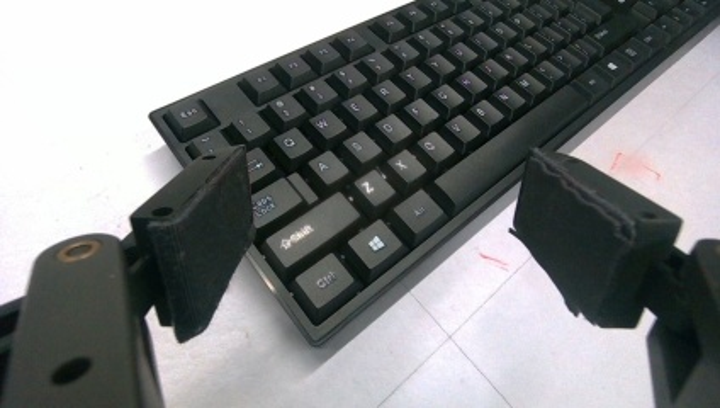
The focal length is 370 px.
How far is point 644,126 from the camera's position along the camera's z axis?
219 mm

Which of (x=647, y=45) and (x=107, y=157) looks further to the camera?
(x=647, y=45)

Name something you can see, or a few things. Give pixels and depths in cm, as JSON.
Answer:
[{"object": "keyboard", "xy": [408, 109], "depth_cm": 17.8}, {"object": "Ctrl key", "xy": [328, 281], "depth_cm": 13.2}]

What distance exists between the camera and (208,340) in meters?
0.134

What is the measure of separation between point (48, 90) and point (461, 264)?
0.223 m

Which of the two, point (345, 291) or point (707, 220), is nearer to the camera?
point (345, 291)

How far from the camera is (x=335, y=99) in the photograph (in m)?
0.178

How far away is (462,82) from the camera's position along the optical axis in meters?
0.192

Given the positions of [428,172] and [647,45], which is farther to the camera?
[647,45]

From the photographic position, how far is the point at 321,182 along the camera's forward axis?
153 millimetres

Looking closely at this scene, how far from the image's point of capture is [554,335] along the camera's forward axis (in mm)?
147

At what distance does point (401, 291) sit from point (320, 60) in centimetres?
12.2

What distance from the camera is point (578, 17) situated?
238 mm

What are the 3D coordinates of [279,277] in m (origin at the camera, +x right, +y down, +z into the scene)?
(-0.029, 0.028, 0.135)

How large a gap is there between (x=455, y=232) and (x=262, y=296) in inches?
3.27

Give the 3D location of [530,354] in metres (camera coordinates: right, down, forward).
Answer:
(0.067, 0.059, 0.143)

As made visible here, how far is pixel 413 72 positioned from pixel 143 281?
16.3 cm

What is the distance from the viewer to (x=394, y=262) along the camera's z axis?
14.3 cm
